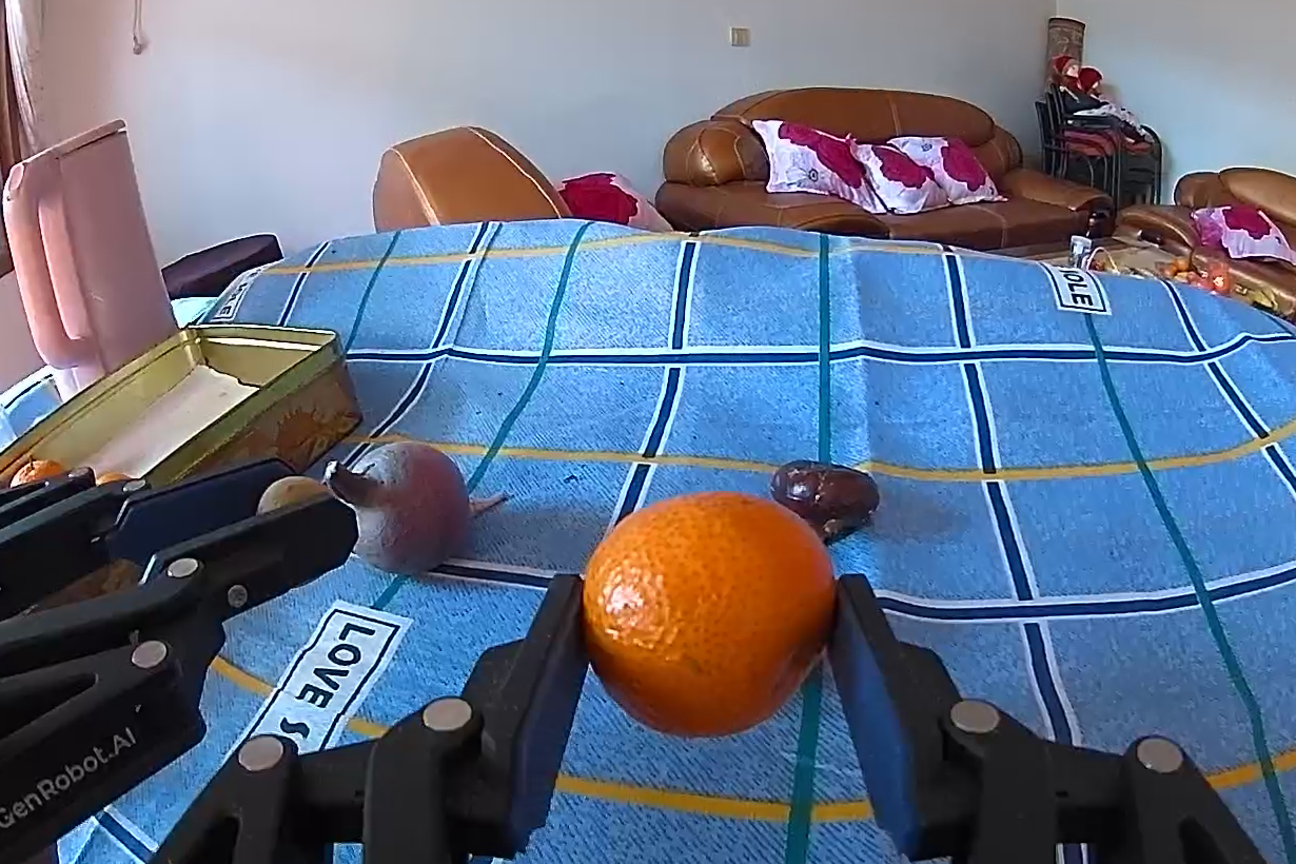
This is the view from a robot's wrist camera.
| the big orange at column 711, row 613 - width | 41 mm. |
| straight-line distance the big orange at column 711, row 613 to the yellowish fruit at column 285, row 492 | 111 mm. |
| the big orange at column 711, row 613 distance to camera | 94 mm. |
